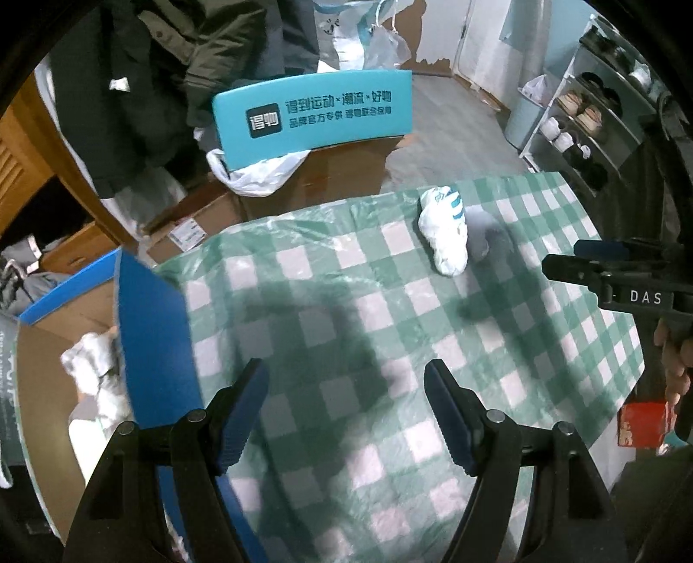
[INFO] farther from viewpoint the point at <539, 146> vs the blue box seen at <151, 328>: point at <539, 146>
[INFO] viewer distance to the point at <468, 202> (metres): 0.302
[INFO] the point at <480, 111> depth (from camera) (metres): 1.069
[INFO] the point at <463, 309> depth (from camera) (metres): 0.267
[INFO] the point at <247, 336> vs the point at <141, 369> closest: point at <141, 369>
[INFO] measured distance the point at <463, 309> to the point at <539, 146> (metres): 1.169
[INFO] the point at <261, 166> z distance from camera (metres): 0.384
